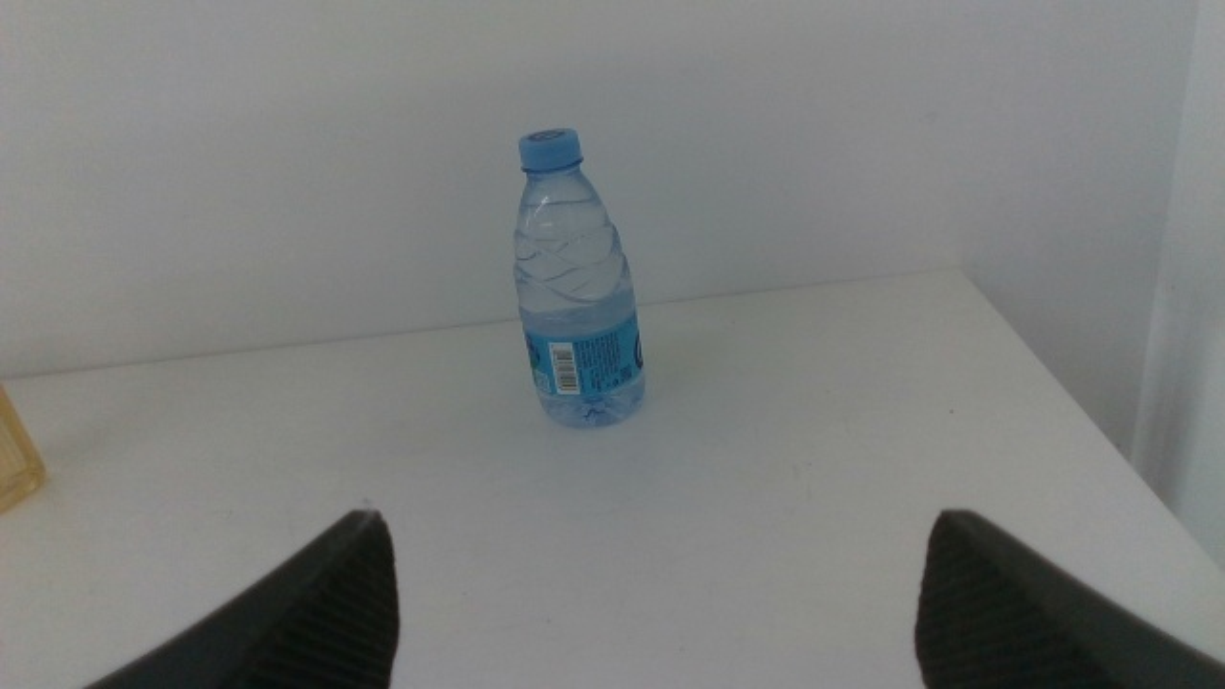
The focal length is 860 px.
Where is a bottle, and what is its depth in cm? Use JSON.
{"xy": [571, 266], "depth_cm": 45.2}
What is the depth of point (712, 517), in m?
0.409
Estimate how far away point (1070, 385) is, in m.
0.669
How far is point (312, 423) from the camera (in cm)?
54.7
